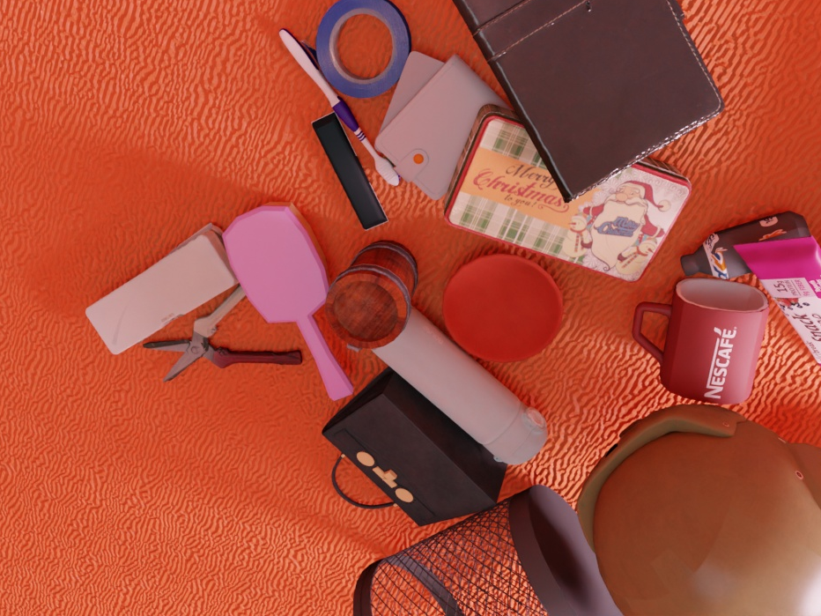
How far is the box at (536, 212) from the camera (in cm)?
75.2
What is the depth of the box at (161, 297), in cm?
90.8
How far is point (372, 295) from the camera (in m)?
0.782
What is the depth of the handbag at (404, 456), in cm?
94.2
